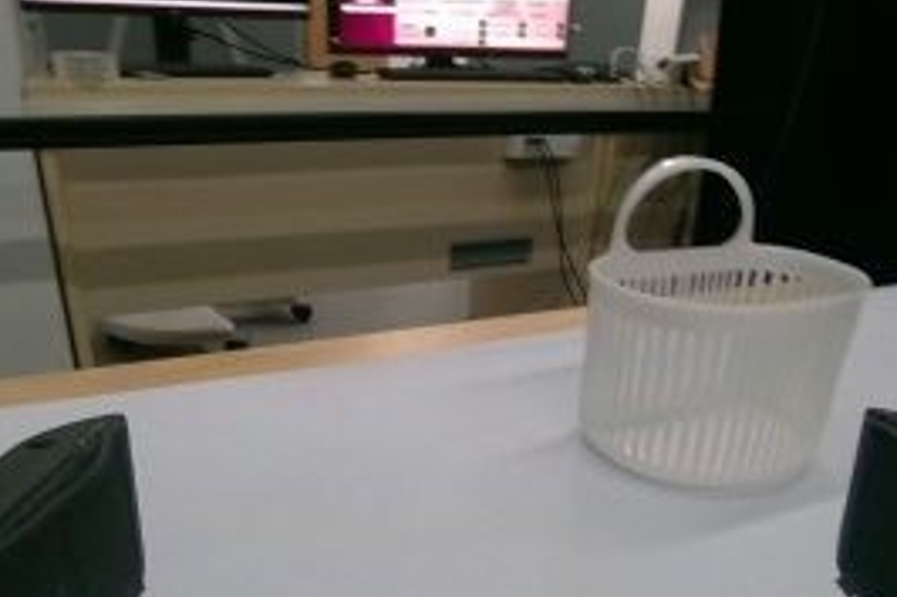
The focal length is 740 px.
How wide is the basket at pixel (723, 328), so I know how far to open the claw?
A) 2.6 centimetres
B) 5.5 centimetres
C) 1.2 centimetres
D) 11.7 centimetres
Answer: D
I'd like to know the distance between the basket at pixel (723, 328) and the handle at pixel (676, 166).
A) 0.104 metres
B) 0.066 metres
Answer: A
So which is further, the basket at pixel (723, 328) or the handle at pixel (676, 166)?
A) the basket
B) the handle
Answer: B
